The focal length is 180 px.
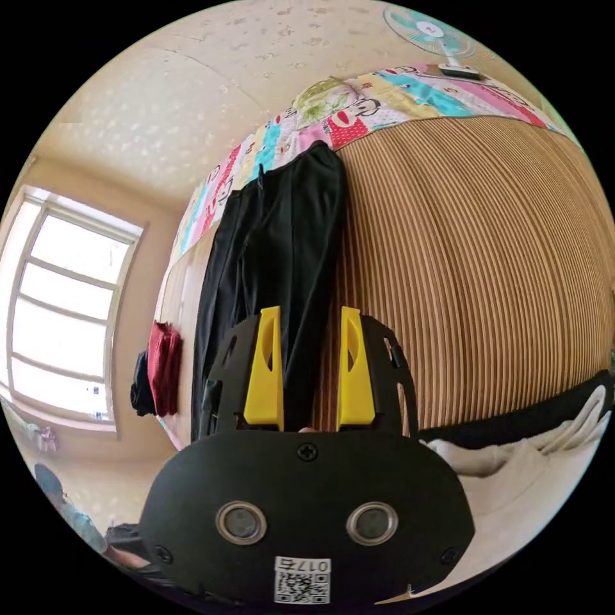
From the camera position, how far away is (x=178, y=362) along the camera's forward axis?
1.651ft

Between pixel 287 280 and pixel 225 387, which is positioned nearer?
pixel 225 387

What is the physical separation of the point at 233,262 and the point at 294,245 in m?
0.179

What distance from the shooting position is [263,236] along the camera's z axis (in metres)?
0.316

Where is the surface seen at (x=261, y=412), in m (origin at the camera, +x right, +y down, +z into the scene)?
(-0.018, 0.037, 0.061)

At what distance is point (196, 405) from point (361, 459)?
50.5cm

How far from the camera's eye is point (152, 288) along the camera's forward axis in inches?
43.49

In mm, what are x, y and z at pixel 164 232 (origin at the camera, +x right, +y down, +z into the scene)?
(-1212, -681, 1128)

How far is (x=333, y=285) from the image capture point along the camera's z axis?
0.788 feet

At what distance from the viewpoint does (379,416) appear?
0.197ft

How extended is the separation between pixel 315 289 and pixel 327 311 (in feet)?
0.106

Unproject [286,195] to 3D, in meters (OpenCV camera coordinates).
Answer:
(-0.045, -0.242, 0.319)

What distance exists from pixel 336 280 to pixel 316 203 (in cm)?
15.1

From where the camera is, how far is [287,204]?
1.007 feet

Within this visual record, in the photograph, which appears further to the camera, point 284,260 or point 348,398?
point 284,260

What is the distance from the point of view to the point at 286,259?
281mm

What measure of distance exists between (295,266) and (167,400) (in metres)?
0.632

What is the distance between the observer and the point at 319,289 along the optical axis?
8.97 inches

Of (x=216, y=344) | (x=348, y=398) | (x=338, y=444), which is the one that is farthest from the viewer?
(x=216, y=344)

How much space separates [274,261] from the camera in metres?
0.294

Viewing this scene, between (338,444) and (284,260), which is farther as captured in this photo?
(284,260)

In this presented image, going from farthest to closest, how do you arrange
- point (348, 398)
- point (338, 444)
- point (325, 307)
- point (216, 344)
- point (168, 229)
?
point (168, 229), point (216, 344), point (325, 307), point (348, 398), point (338, 444)

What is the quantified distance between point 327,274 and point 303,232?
0.310 feet
